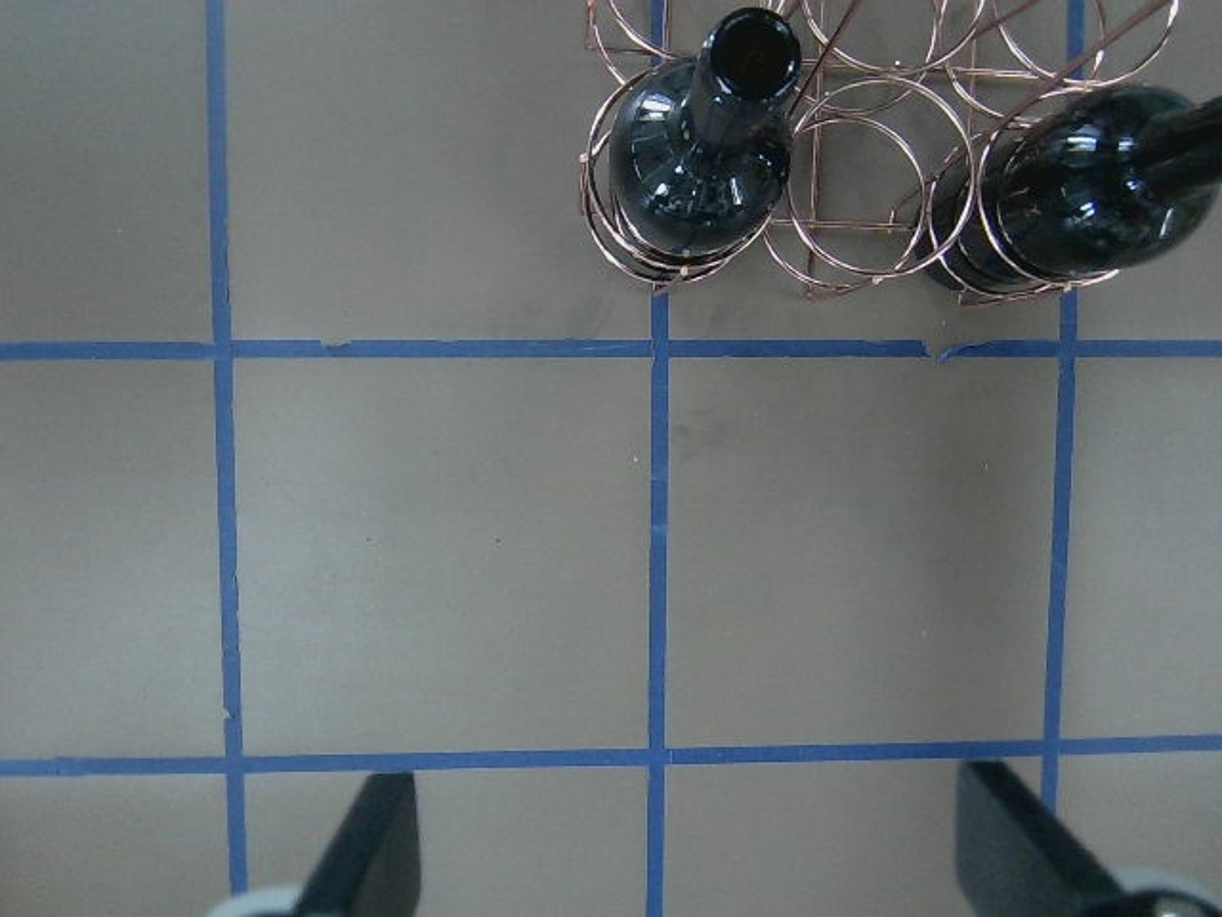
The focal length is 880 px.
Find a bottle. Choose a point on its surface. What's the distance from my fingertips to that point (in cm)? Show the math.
Where the fingertips would meet: pixel (682, 784), depth ≈ 16.0 cm
Bottle: pixel (701, 138), depth ≈ 29.3 cm
Forward = object depth - fingertip depth = 29.3 - 16.0 = 13.3 cm
Right of the fingertips ≈ 1.5 cm
Down from the fingertips ≈ -16.4 cm
Distance = √(forward² + right² + down²) = √(13.3² + 1.5² + (-16.4)²) = 21.2 cm
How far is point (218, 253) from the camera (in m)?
0.485
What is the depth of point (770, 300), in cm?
50.1
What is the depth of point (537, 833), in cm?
52.0
